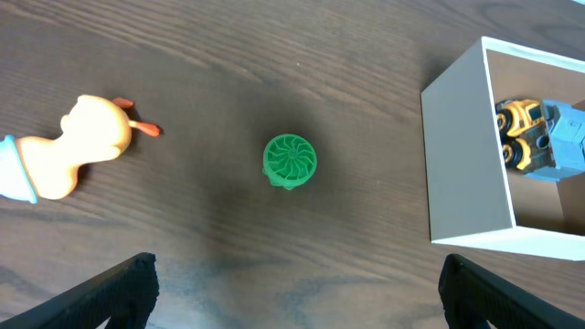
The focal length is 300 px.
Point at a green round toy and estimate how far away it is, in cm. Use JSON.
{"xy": [289, 152], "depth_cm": 28.3}
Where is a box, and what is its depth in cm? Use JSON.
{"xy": [503, 211], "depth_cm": 22.7}
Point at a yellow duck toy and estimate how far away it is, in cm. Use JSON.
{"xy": [41, 161], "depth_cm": 22.5}
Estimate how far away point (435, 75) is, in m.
0.392
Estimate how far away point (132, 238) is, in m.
0.255
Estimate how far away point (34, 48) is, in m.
0.292
